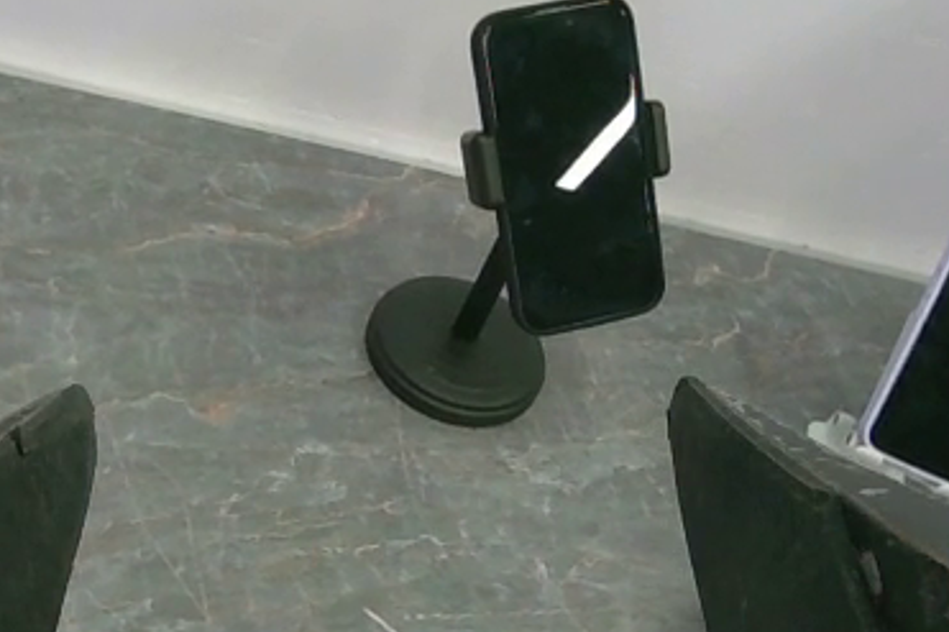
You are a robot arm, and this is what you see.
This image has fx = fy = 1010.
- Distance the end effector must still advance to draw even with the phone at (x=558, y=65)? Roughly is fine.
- 28 cm
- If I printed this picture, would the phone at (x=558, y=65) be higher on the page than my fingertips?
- Yes
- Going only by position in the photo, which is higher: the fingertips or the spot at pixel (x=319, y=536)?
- The fingertips
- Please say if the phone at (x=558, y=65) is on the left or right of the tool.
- Right
